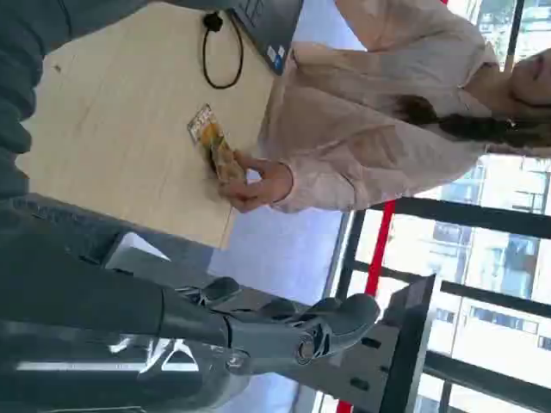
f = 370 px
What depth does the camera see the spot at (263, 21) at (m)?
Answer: 0.583 m.
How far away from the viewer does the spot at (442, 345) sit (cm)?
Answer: 310.1 cm.
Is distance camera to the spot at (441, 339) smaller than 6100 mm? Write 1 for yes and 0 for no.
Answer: 1
